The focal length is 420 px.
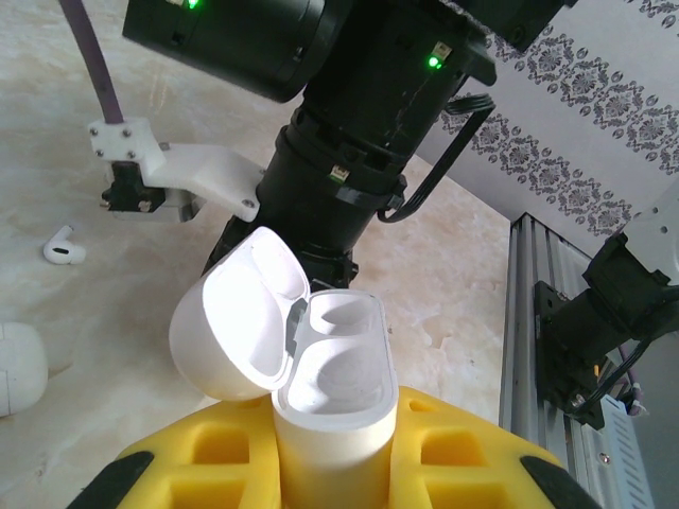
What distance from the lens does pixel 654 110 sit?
58.8cm

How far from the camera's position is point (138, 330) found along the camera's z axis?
250mm

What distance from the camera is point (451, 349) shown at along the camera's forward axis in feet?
1.232

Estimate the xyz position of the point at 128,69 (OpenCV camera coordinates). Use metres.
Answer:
(-0.219, -0.203, 0.445)

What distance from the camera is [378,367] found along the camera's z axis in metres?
0.075

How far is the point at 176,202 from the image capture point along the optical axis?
197 mm

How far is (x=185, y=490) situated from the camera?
55 mm

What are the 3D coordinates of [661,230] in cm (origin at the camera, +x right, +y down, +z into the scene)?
(27.8, -2.3, 34.8)

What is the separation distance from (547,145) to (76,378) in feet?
2.277

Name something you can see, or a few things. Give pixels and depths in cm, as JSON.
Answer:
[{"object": "charging case", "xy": [331, 418], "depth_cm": 6.4}]

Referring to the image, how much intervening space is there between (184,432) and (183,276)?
242 millimetres

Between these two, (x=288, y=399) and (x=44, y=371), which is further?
(x=44, y=371)

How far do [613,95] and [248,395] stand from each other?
2.376ft

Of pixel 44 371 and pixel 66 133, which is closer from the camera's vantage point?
pixel 44 371

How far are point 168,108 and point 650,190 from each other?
0.694 meters

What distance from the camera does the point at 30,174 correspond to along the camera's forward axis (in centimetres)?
29.1

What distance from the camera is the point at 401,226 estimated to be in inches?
19.20

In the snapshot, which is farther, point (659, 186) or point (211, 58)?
point (659, 186)
